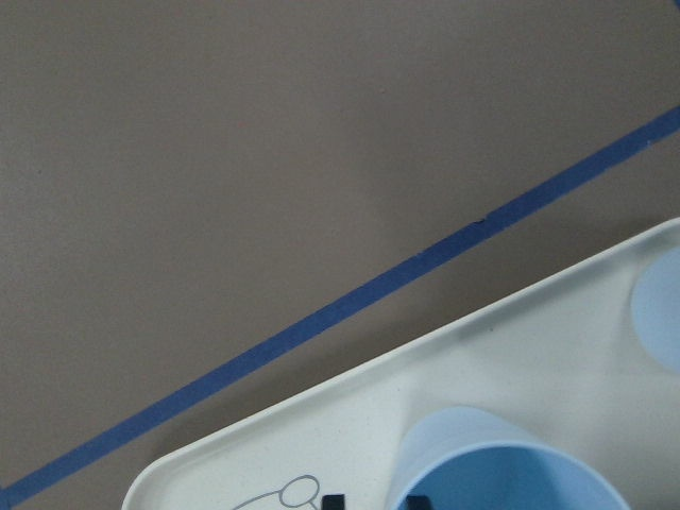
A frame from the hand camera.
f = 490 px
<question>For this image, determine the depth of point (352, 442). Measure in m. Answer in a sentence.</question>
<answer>Point (352, 442) appears at a camera distance of 0.224 m.</answer>
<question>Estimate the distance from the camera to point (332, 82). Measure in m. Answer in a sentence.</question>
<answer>The estimated depth of point (332, 82) from the camera is 0.239 m.</answer>
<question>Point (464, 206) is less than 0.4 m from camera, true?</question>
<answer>Yes.</answer>
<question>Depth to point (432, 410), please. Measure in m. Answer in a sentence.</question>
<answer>Along the camera's viewing axis, point (432, 410) is 0.223 m out.</answer>
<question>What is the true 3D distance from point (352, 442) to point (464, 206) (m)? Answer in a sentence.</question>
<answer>The vector from point (352, 442) to point (464, 206) has a length of 0.120 m.</answer>
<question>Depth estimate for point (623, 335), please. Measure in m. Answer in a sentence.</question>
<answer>The distance from the camera to point (623, 335) comes out to 0.219 m.</answer>
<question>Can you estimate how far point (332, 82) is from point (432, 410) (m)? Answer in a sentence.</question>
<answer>The 3D distance between point (432, 410) and point (332, 82) comes to 0.161 m.</answer>
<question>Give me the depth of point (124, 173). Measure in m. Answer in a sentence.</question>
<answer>Looking through the camera, point (124, 173) is about 0.243 m away.</answer>
